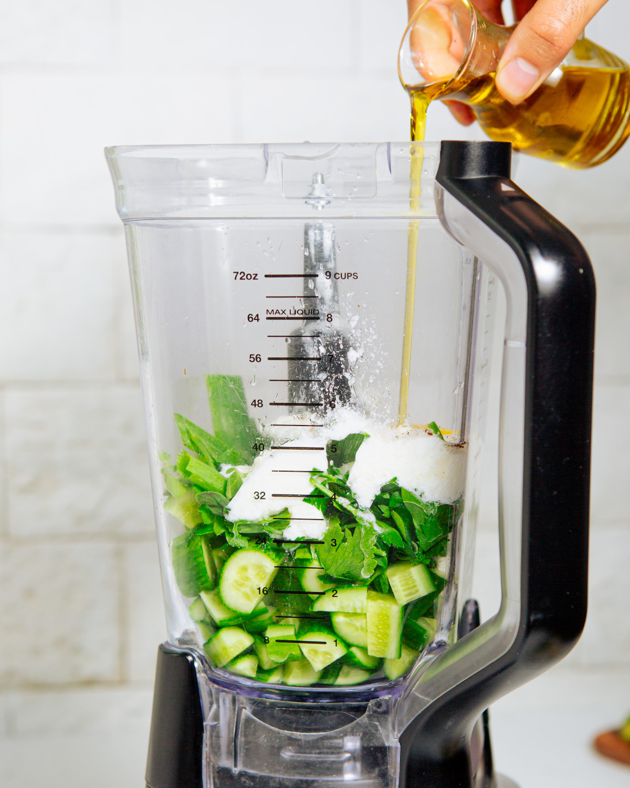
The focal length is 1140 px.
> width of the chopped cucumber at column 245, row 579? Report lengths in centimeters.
approximately 2.7 cm
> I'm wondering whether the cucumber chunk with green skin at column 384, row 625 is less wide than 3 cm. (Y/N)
Y
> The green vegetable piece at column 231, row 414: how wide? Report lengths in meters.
approximately 0.016 m
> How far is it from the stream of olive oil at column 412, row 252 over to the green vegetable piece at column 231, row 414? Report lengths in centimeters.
approximately 10.5 cm
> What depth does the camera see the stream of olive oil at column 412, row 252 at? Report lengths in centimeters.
approximately 48.8 cm
